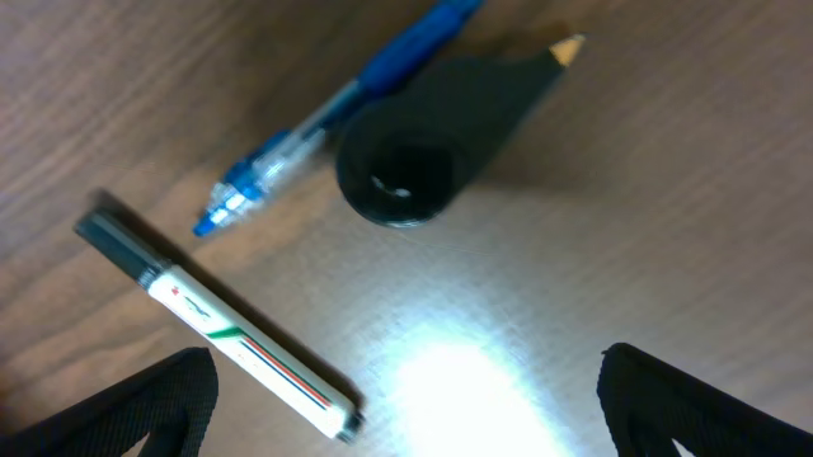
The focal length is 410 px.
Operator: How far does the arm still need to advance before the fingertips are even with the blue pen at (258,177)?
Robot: 81 mm
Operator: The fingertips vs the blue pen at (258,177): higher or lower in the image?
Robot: lower
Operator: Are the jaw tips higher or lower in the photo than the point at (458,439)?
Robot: higher
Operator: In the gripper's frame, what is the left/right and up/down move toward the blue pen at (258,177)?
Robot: 56 mm to the left and 22 mm up
